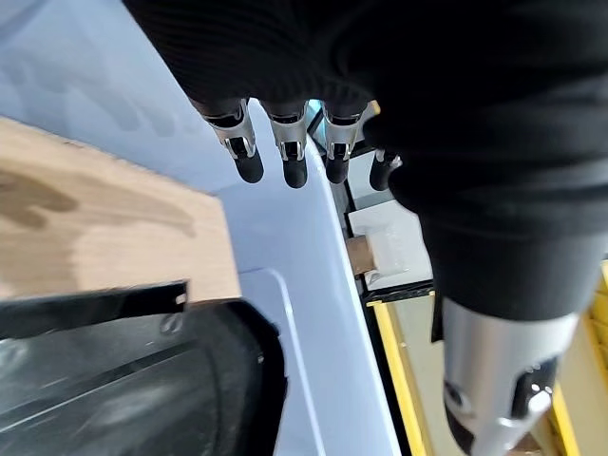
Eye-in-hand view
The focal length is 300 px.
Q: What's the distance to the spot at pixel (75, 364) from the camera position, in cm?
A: Roughly 11.5cm.
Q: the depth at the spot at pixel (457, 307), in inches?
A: Around 2.5in.
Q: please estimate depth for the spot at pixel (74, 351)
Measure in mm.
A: It's roughly 116mm from the lens.
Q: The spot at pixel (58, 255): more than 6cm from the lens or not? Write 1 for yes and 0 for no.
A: 1
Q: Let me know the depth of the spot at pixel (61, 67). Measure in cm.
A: 13.9cm, roughly.
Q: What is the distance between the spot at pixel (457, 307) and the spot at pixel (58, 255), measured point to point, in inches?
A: It's about 5.7in.
